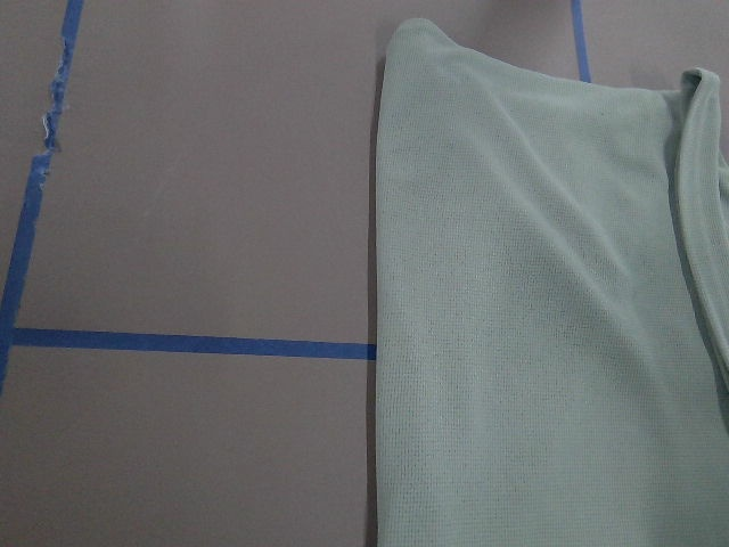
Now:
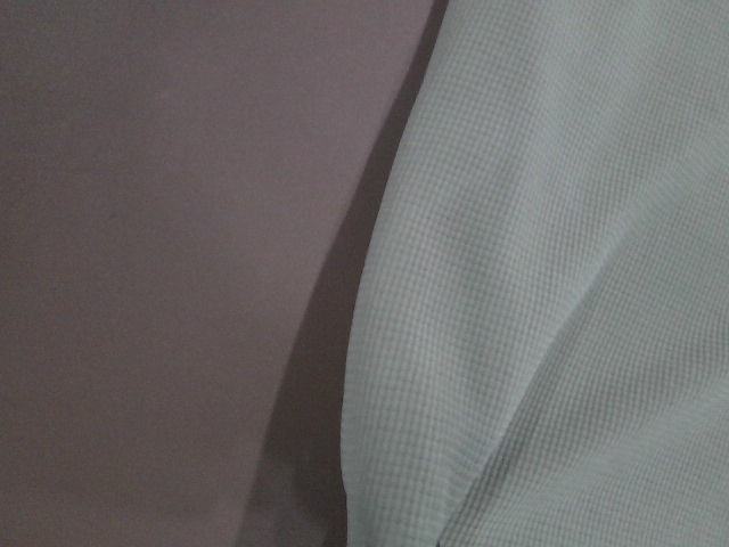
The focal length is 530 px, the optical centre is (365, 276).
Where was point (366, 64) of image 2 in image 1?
[345, 528]
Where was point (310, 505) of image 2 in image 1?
out of view
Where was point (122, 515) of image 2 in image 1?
out of view
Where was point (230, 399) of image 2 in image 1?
out of view
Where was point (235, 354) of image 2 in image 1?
out of view
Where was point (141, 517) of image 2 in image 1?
out of view
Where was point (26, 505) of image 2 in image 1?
out of view
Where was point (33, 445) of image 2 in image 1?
out of view
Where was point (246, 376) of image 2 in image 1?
out of view
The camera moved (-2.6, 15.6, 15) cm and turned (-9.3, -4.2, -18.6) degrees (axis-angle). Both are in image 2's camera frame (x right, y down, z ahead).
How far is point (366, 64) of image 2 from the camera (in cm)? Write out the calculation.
Match in image 1: (345, 528)
Lens distortion: small
Without the rotation = (345, 528) rotated by (9.3, 4.2, 18.6) degrees = (322, 418)
Parallax in y = 418 - 64 = 354 px
Pixels from centre = 418 - 276 = 142 px
Depth = (focal length * move down - pixels from centre * move ahead) / parallax = (530 * 15.6 - 142 * 15) / 354 = (8268 - 2130) / 354 = 6138 / 354 = 17.3 cm
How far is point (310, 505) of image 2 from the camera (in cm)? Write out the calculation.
Match in image 1: out of view, so can't triangulate
Depth ≈ 16.1 cm
